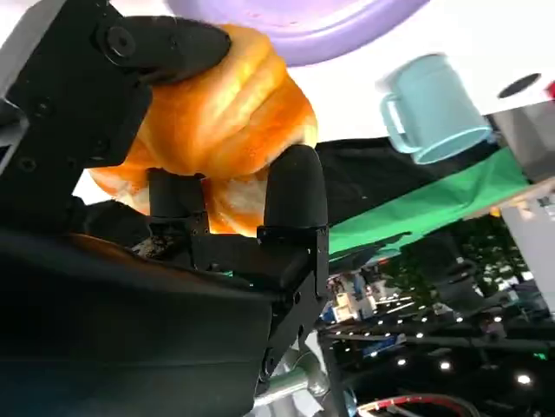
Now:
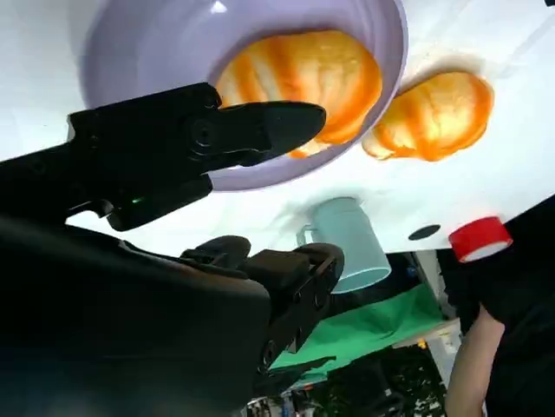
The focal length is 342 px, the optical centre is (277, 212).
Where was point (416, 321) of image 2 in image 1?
[497, 188]
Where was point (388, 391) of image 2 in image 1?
[460, 259]
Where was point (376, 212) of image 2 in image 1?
[464, 69]
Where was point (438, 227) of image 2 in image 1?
[537, 76]
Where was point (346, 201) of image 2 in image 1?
[430, 60]
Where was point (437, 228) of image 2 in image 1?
[536, 77]
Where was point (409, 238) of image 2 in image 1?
[500, 96]
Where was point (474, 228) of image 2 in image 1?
out of view
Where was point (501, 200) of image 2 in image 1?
out of view
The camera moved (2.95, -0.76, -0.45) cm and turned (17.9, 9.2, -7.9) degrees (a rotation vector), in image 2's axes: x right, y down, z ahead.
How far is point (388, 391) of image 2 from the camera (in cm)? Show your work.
Match in image 1: (460, 259)
Lens distortion: small
Without the rotation = (460, 259) rotated by (-17.9, -9.2, 7.9) degrees = (394, 392)
Disparity in x = 394 - 388 = 6 px, too small to triangulate
Estimated depth: about 191.1 cm
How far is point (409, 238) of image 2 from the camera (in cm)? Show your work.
Match in image 1: (500, 96)
Lens distortion: small
Without the rotation = (500, 96) rotated by (-17.9, -9.2, 7.9) degrees = (427, 236)
Disparity in x = 427 - 409 = 18 px
Pixels from centre = 427 - 277 = 150 px
Depth = (focal length * move right - pixels from centre * move ahead) / disparity = (342 * 2.95 - 150 * (-0.45)) / 18 = (1008.9 - (-67.5)) / 18 = 1076.4 / 18 = 59.8 cm
